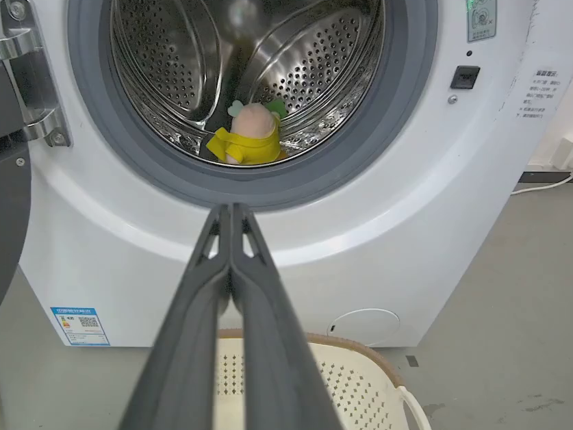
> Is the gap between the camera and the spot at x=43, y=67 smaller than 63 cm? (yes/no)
yes
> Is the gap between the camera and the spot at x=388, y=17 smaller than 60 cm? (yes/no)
yes
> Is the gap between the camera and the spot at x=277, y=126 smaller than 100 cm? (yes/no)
yes
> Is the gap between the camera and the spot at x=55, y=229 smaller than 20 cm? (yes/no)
no
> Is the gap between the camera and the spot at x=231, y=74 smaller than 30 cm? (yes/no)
no
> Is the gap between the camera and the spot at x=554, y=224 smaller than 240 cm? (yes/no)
yes
